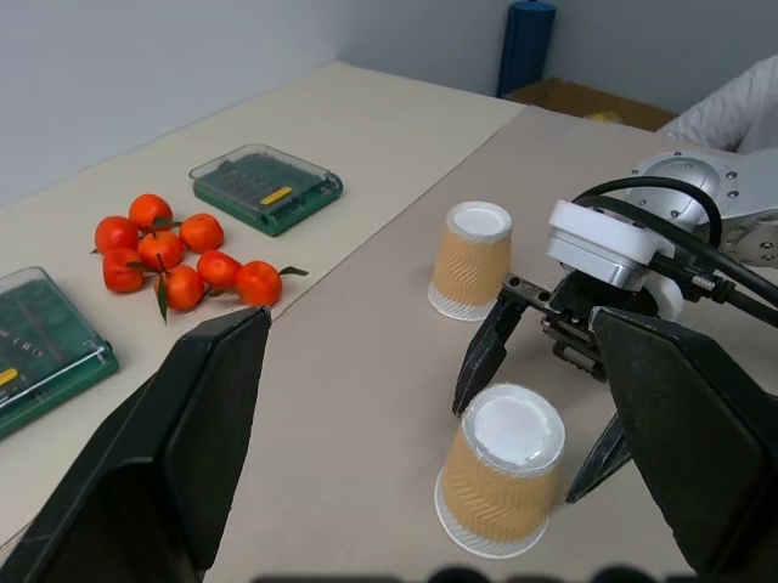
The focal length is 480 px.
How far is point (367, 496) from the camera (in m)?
0.290
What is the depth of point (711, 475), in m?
0.067
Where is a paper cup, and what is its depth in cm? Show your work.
Location: (474, 255)
Edges: (458, 319), (488, 203)
Apparent span = sqrt((488 - 458)^2 + (319 - 203)^2) = 120 px
Physical span ≈ 10.2 cm
Depth = focal length * physical span / apparent span = 480 * 10.2 / 120 = 40.8 cm
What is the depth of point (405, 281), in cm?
43.9
